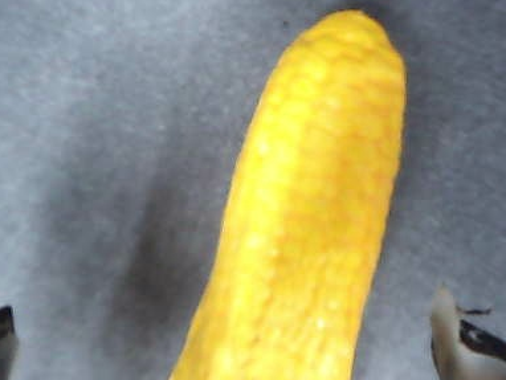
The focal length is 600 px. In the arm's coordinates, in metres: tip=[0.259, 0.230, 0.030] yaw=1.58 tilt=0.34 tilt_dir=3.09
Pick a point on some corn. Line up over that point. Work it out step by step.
Corn: pixel (313, 223)
Where the gripper would land: (229, 323)
Offset right in the image ~ 0.015 m
Offset up in the image ~ 0.024 m
Image right, in the arm's axes = (cos(yaw), sin(yaw)) = (cos(1.58), sin(1.58)) = (-0.009, 1.000)
Image up, in the arm's axes = (-sin(yaw), cos(yaw)) = (-1.000, -0.009)
Move = offset right * image right + offset up * image up = 0.015 * (-0.009, 1.000) + 0.024 * (-1.000, -0.009) = (-0.024, 0.015) m
Goal = tip + move = (0.259, 0.230) + (-0.024, 0.015) = (0.235, 0.245) m
Length of the move = sqrt((-0.024)**2 + 0.015**2) = 0.028 m
Already lined up (within 0.02 m)? 0.028 >= 0.02, so no
